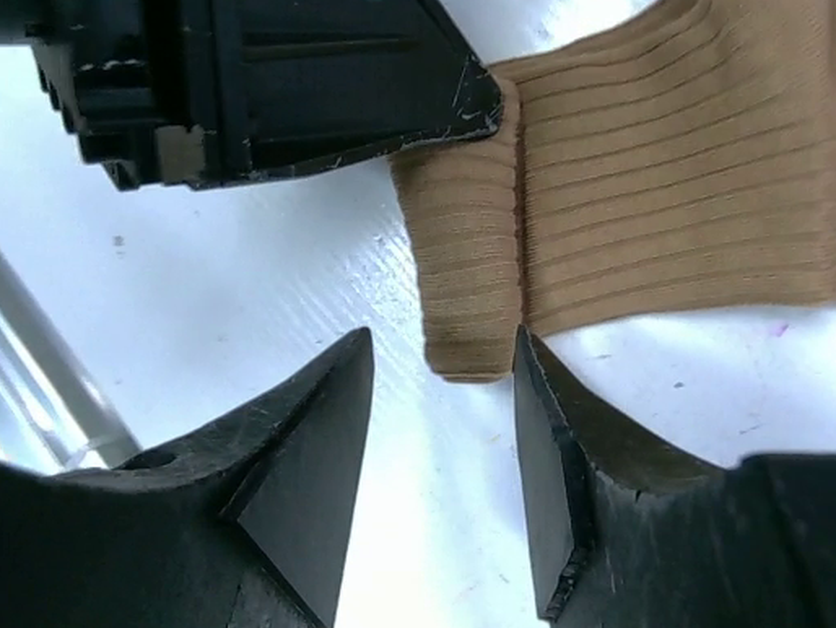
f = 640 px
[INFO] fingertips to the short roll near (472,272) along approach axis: 25 mm
